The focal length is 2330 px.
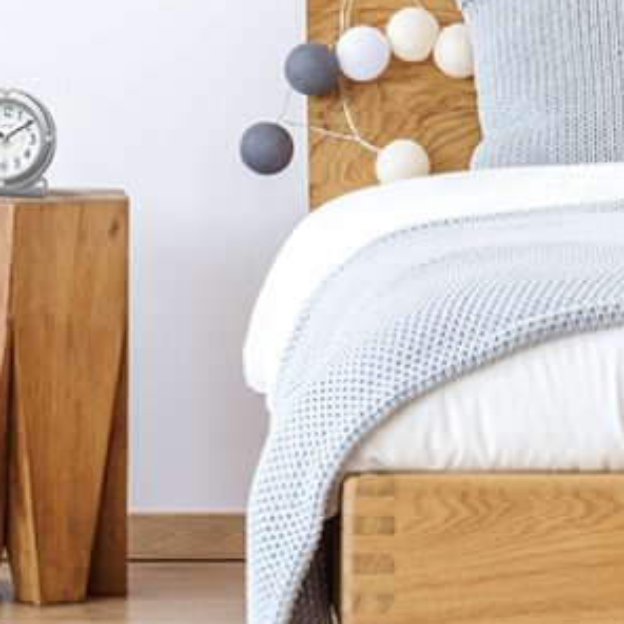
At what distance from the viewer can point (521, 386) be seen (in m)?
1.89

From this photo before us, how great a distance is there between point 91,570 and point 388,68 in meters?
0.90

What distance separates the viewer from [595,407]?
1.89m

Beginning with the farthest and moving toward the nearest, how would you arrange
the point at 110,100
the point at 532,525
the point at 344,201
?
the point at 110,100, the point at 344,201, the point at 532,525

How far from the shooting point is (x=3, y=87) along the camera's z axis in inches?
146

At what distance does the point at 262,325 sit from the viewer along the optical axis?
116 inches

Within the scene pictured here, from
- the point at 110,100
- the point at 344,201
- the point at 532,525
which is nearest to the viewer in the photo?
the point at 532,525

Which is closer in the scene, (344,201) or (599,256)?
(599,256)

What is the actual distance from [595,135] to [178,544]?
99 cm

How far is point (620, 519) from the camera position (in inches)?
73.5

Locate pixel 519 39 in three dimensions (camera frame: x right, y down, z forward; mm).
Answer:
(299, -393, 3368)

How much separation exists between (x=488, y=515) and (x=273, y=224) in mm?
1931

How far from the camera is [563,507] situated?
1.87 meters

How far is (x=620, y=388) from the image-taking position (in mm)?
1886

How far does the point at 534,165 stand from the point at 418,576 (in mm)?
1462

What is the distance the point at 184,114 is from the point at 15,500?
0.75m

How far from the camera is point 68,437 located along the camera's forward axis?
3312mm

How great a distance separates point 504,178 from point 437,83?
27.3 inches

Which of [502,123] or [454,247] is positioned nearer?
[454,247]

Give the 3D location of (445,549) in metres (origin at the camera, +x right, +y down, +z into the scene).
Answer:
(0.11, 0.19, 1.88)

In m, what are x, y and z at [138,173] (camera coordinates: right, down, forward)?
(-0.28, -0.22, 3.74)

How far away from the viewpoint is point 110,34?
373 cm

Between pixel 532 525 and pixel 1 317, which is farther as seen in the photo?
pixel 1 317
